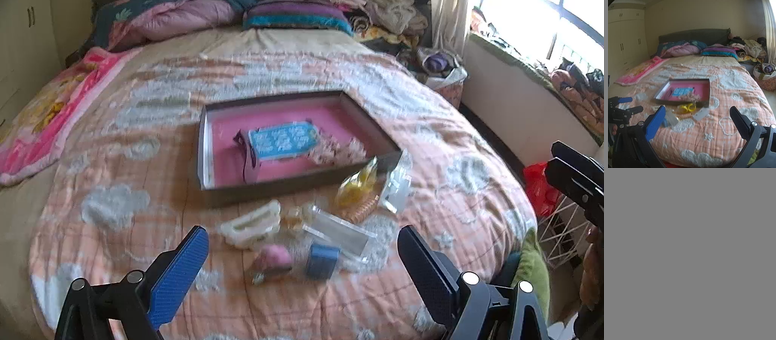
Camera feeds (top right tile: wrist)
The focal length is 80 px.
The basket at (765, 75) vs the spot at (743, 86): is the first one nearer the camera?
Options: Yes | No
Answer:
No
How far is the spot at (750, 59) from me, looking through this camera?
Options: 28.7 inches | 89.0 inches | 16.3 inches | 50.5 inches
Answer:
50.5 inches
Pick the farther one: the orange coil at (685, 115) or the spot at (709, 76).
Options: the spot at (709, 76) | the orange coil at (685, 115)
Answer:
the spot at (709, 76)
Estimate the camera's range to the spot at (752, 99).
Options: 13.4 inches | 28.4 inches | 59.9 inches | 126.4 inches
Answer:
13.4 inches
